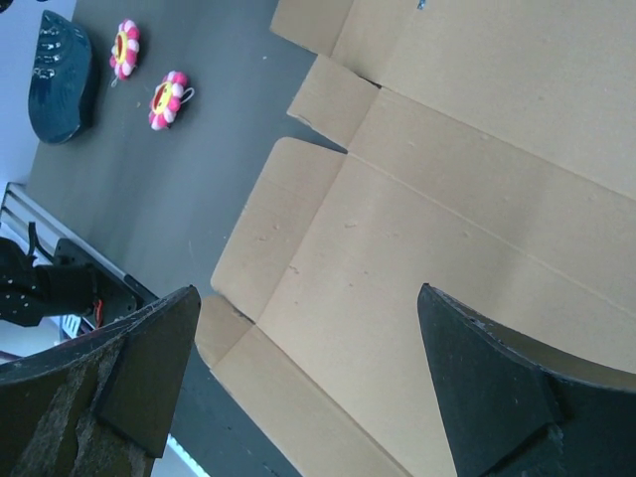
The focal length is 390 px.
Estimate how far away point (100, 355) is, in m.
0.083
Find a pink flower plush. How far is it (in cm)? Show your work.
Pixel: (124, 50)
Endpoints: (119, 79), (131, 20)
Apparent size = sqrt((131 - 119)^2 + (79 - 20)^2) = 60 px
True size ≈ 7.1 cm
Depth = focal length * true size / apparent size = 390 * 7.1 / 60 = 46.1 cm
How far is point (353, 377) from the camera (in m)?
0.316
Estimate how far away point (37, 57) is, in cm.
56.2
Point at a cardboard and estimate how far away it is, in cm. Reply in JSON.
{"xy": [458, 196], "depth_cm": 28.3}
